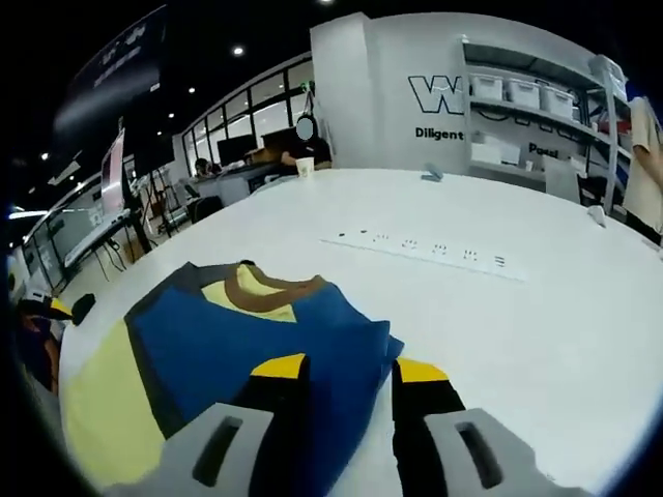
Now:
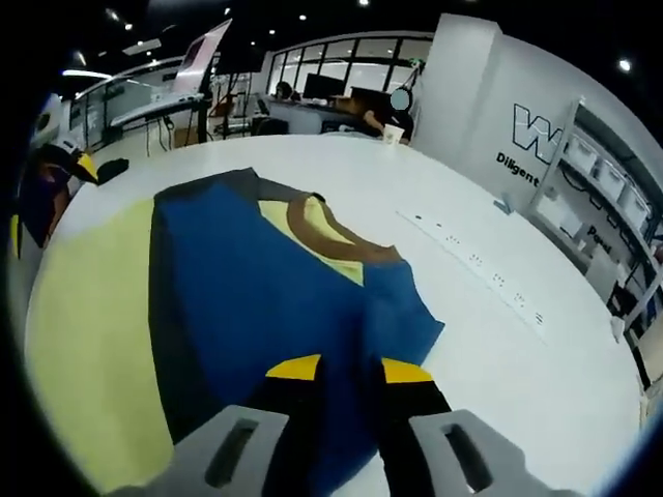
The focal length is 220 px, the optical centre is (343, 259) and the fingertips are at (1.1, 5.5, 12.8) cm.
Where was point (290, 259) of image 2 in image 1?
[237, 326]
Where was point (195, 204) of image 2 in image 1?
[155, 312]
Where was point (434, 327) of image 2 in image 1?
[379, 328]
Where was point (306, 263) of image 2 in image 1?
[250, 324]
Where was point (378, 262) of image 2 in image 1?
[306, 296]
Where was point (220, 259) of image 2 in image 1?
[187, 349]
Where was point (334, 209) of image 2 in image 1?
[262, 267]
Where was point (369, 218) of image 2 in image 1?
[295, 260]
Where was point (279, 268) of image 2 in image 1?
[230, 338]
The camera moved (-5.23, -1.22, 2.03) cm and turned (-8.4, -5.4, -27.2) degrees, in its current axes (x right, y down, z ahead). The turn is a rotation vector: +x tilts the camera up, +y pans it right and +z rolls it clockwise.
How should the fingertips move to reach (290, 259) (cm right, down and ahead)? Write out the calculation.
Same point in image 1: (237, 326)
Lens distortion: too large to triangulate
Estimated depth: about 17.7 cm
Right of the camera = (x - centre x) * depth / focal length = (290 - 343) * 17.7 / 220 = -4.3 cm
Down from the camera = (y - centre y) * depth / focal length = (259 - 259) * 17.7 / 220 = 0.0 cm
From the fingertips = (right, down, depth) - fingertips = (-4.3, 0.0, 17.7) - (1.1, 5.5, 12.8) = (-5.4, -5.5, 4.9) cm
Between the fingers? no
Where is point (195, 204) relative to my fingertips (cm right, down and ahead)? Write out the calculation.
Same point in image 1: (155, 312)
Lens distortion: too large to triangulate
Estimated depth: about 19.8 cm
Right of the camera: about -16.4 cm
Down from the camera: about -6.1 cm
From the fingertips = (right, down, depth) - fingertips = (-16.4, -6.1, 19.8) - (1.1, 5.5, 12.8) = (-17.5, -11.6, 7.0) cm
Between the fingers? no
